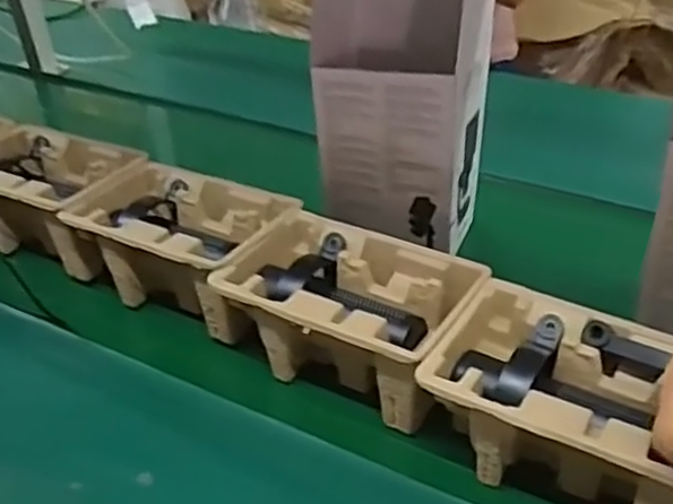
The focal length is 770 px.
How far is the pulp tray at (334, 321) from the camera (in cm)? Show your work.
Endpoints: (213, 271), (423, 360)
Physical size: about 21.8 cm
Size in the image = sqrt((423 - 213)^2 + (360 - 271)^2) = 228 px
Depth = focal length * physical size / size in the image = 770 * 21.8 / 228 = 73.6 cm
